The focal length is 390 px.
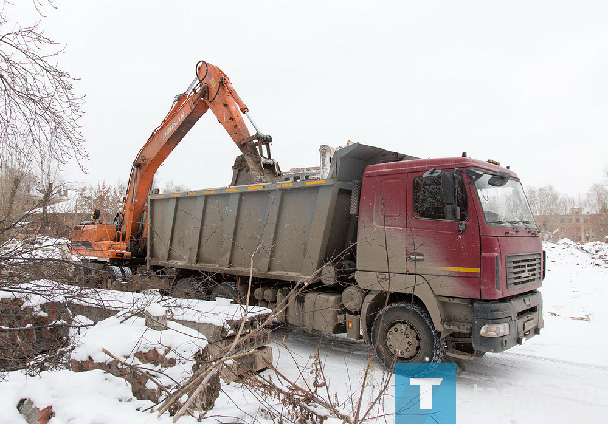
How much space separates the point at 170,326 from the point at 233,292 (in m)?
2.94

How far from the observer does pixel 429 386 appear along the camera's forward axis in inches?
179

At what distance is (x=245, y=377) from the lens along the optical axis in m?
3.10

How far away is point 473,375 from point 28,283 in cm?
567

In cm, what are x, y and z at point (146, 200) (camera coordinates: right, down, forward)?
(-429, -32, 1050)

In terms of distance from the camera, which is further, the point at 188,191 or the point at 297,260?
the point at 188,191

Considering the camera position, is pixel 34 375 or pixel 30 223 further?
pixel 30 223

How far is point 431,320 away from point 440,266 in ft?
2.30

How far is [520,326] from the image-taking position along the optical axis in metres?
4.70

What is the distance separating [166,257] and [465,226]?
255 inches

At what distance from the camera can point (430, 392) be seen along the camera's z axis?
436 centimetres

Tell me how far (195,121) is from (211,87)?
1.01 meters

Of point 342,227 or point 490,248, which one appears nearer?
point 490,248

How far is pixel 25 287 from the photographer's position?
4.55 metres

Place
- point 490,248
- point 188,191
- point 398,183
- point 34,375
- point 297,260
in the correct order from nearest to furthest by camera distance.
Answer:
1. point 34,375
2. point 490,248
3. point 398,183
4. point 297,260
5. point 188,191

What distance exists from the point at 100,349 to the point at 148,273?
426 centimetres

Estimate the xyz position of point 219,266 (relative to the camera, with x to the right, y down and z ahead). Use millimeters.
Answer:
(-1603, 1047, 7348)

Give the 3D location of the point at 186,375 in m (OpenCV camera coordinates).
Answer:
(-1.14, 1.59, 3.75)

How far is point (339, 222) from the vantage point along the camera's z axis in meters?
5.95

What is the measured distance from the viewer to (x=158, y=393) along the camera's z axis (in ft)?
11.1

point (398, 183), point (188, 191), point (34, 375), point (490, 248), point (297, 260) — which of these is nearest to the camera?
point (34, 375)

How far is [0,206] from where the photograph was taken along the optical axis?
505cm

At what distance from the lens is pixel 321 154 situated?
6609 mm
